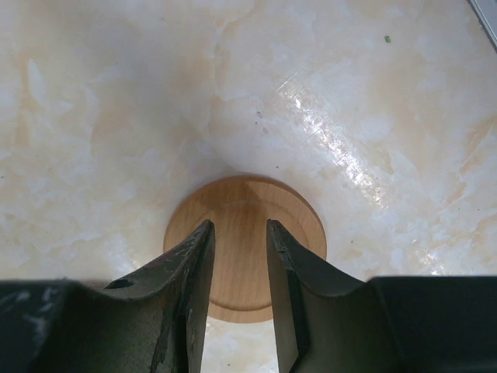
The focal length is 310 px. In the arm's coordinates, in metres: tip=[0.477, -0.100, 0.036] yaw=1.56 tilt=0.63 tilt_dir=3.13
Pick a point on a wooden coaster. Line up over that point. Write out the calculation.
Wooden coaster: at (238, 203)
Spot straight below the gripper: (241, 220)
Gap right in the image ≈ -0.001 m
Gap up in the image ≈ 0.009 m
Image right, in the arm's axes = (cos(yaw), sin(yaw)) = (cos(1.56), sin(1.56)) = (0.011, 1.000)
Image up, in the arm's axes = (-sin(yaw), cos(yaw)) = (-1.000, 0.011)
Move = gap right · image right + gap up · image up = -0.001 · (0.011, 1.000) + 0.009 · (-1.000, 0.011) = (-0.009, -0.001) m
New position = tip + move = (0.477, -0.100) + (-0.009, -0.001) = (0.468, -0.101) m
Distance to move = √((-0.009)² + (-0.001)²) = 0.009 m
Lined up before moving (within 0.02 m)? 0.009 < 0.02, so yes
